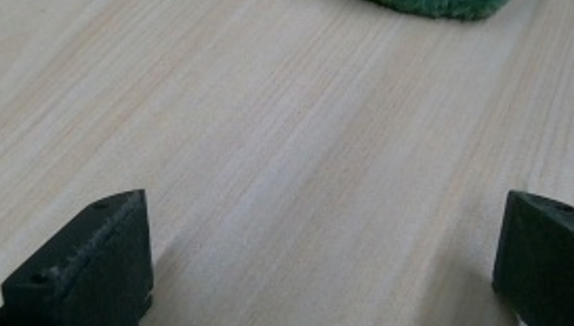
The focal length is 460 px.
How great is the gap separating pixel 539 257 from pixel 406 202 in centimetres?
4.1

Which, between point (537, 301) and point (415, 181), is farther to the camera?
point (415, 181)

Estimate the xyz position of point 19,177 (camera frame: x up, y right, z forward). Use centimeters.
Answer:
(-0.4, -6.9, 11.7)

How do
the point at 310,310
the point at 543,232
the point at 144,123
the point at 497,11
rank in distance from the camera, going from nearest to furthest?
the point at 543,232
the point at 310,310
the point at 144,123
the point at 497,11

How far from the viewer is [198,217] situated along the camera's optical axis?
0.366ft

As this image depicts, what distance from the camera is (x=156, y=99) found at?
0.428ft

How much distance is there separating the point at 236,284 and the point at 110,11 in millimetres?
100

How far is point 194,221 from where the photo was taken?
0.363 feet

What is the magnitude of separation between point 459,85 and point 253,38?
0.063 metres

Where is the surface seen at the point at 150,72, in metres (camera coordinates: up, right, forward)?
(0.026, -0.040, 0.136)

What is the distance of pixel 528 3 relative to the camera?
0.500 feet

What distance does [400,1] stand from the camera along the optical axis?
0.477 ft

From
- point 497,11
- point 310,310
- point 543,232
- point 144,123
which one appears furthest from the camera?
point 497,11

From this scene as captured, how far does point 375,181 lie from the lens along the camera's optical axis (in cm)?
11.7

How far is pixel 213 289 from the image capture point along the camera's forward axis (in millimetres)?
102

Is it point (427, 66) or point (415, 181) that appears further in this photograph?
point (427, 66)

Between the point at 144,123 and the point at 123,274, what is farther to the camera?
the point at 144,123

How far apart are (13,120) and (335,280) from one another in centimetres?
9.8

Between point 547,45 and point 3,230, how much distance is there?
16.2cm

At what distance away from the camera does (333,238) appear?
0.357 ft

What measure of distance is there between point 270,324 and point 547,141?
8.9cm

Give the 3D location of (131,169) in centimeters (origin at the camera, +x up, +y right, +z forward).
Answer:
(-0.2, -4.0, 11.8)

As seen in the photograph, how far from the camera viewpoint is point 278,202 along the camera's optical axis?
11.4 centimetres
